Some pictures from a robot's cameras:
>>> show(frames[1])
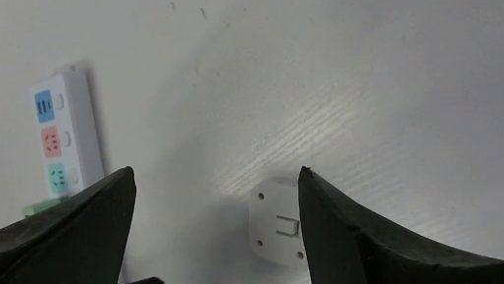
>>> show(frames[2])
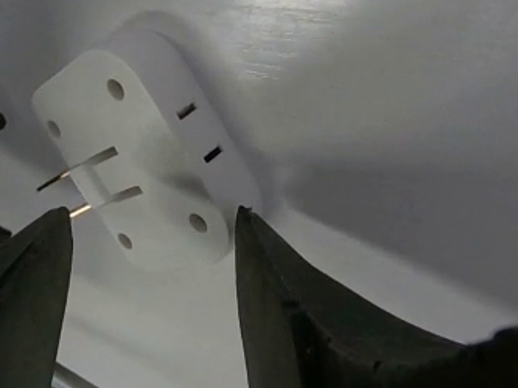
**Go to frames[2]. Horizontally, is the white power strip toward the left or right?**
left

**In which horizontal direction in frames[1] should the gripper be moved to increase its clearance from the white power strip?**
right

